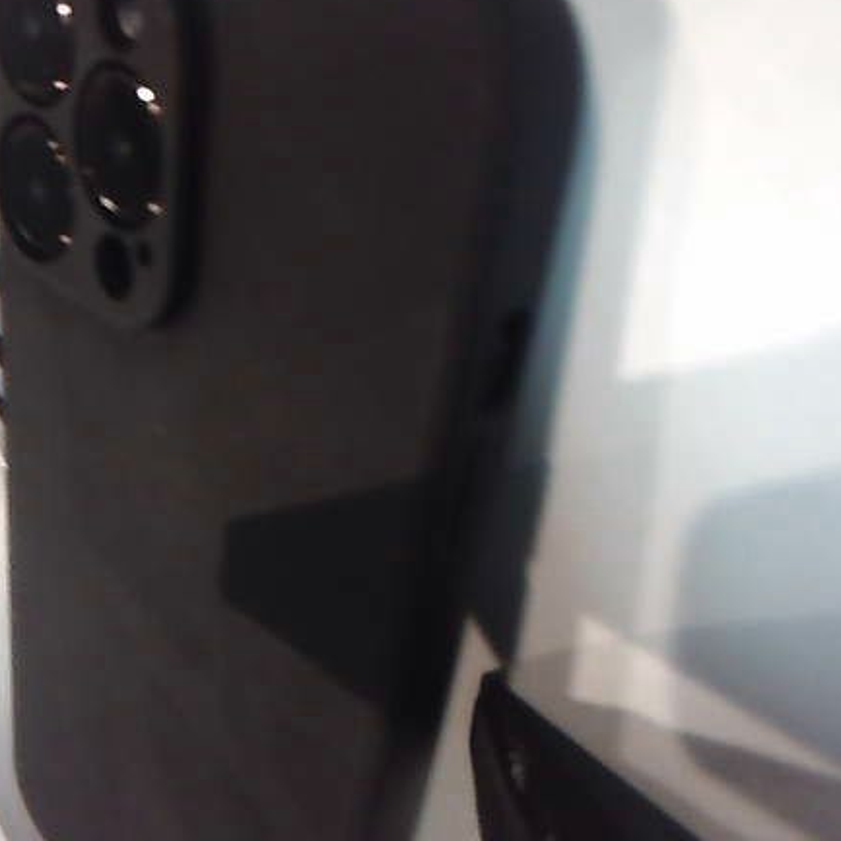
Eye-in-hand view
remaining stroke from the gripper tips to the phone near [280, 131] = 1.4 centimetres
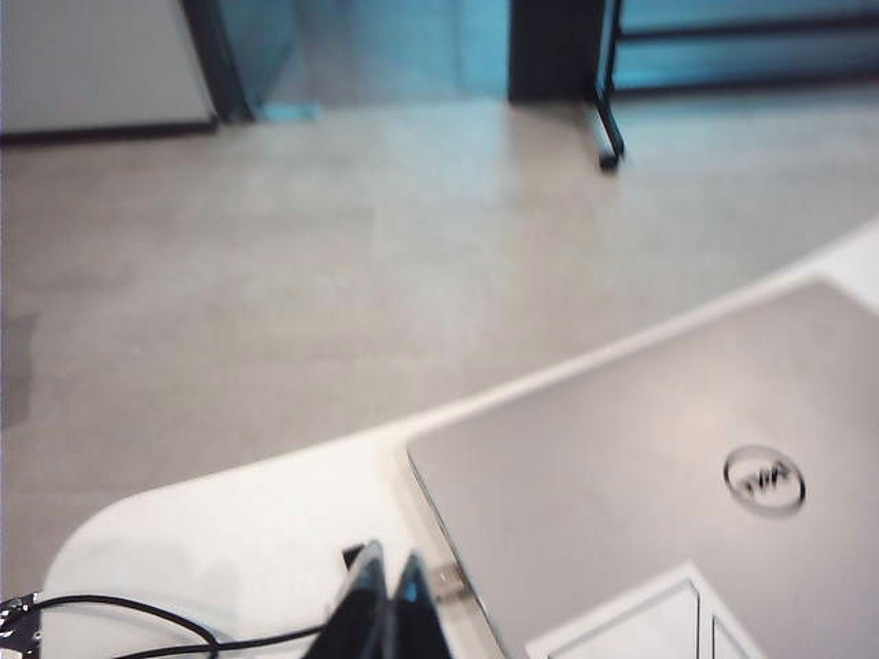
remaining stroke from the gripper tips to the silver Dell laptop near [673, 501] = 17.7 centimetres
